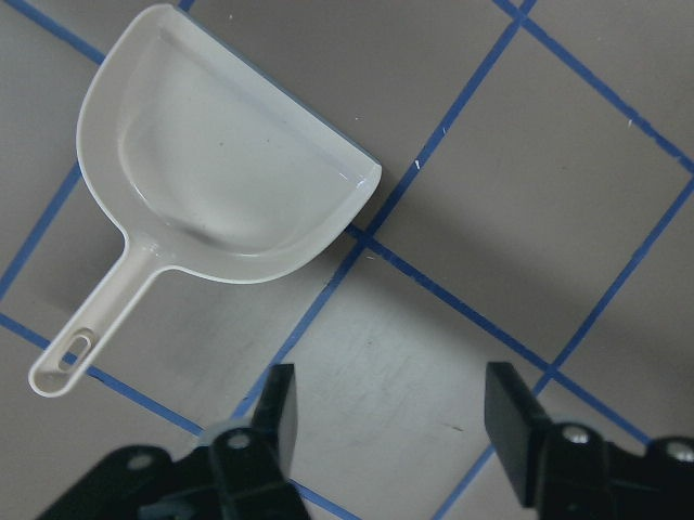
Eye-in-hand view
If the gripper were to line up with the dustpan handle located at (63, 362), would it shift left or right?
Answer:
Left
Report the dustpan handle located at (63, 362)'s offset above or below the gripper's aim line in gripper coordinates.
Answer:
9.4cm down
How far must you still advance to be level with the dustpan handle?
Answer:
22.6cm
